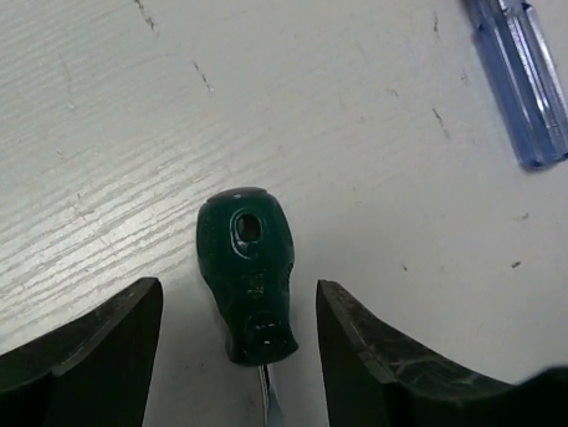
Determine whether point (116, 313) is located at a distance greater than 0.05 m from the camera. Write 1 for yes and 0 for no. 1
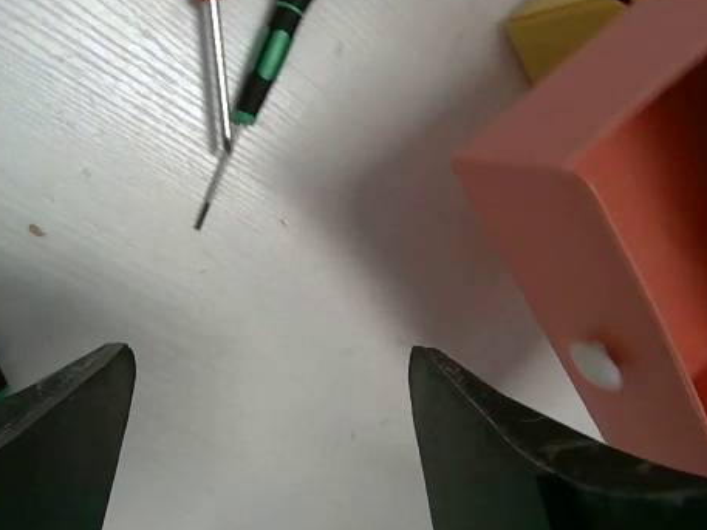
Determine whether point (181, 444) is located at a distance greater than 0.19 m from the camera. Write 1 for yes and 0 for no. 1
